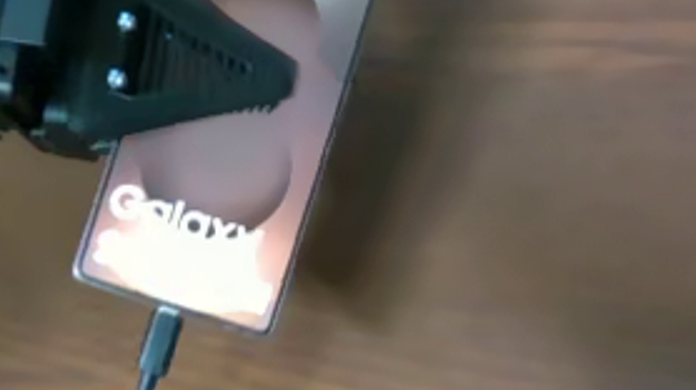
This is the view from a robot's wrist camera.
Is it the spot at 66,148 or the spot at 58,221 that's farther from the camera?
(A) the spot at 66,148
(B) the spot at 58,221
(B) the spot at 58,221
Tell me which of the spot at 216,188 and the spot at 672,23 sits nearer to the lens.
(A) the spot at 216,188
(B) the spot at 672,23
(A) the spot at 216,188
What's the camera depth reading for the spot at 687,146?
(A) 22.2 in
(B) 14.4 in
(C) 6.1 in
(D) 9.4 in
(B) 14.4 in
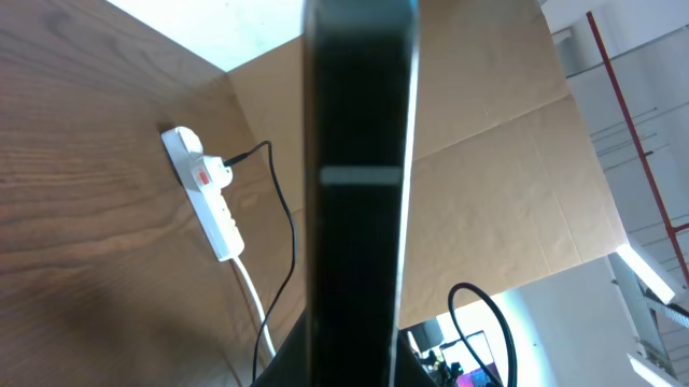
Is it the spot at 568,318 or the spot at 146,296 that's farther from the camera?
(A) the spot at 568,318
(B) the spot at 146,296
(A) the spot at 568,318
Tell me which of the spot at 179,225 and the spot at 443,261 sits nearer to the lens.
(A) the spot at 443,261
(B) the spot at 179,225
(B) the spot at 179,225
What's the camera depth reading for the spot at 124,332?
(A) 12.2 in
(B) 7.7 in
(A) 12.2 in
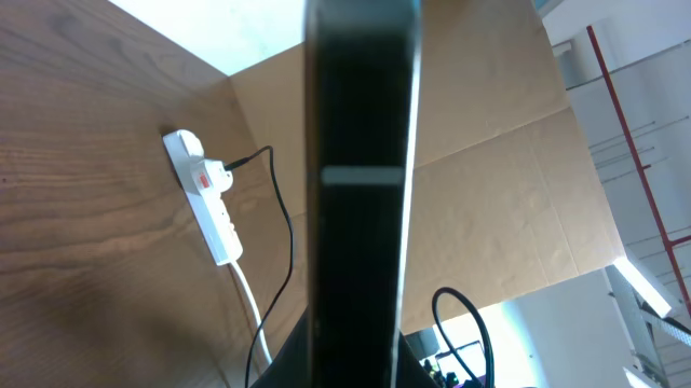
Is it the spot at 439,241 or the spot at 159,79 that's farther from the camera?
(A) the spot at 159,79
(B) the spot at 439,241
(B) the spot at 439,241
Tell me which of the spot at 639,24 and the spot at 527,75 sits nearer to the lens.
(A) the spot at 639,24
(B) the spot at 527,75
(B) the spot at 527,75
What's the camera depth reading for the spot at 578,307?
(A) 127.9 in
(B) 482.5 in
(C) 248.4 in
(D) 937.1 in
(A) 127.9 in
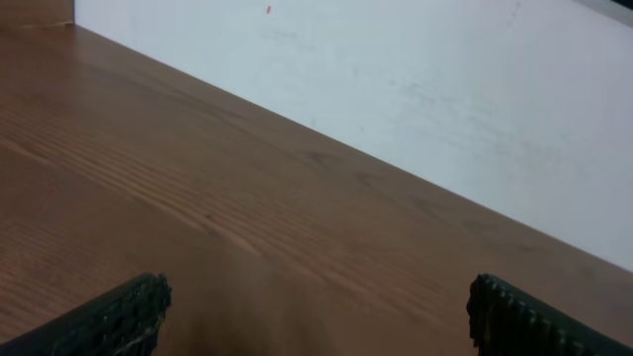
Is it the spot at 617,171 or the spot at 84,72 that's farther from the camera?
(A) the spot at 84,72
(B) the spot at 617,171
(B) the spot at 617,171
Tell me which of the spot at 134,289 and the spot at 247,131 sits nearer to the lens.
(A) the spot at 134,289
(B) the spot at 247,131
(A) the spot at 134,289
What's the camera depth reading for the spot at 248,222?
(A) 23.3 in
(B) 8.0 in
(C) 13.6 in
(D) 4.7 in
(C) 13.6 in
